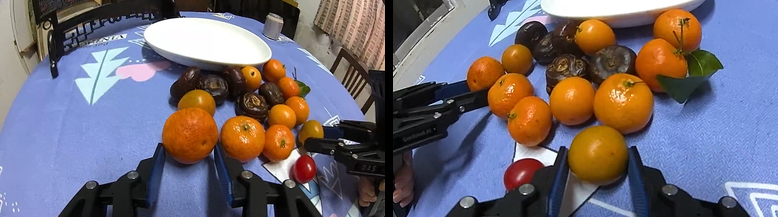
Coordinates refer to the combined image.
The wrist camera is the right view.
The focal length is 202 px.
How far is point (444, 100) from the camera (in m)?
0.14
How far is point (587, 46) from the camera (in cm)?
17.8
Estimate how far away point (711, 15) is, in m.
0.20
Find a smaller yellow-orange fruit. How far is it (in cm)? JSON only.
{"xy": [597, 154], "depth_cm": 10.2}
